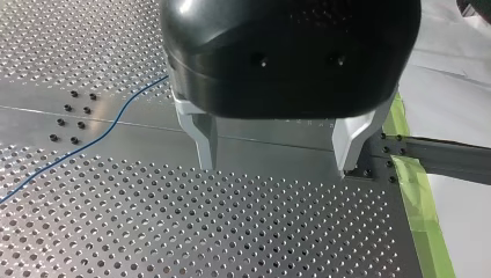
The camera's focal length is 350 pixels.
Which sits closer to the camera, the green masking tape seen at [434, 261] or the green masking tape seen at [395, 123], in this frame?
green masking tape seen at [434, 261]
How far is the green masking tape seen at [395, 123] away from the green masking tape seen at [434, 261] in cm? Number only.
25.6
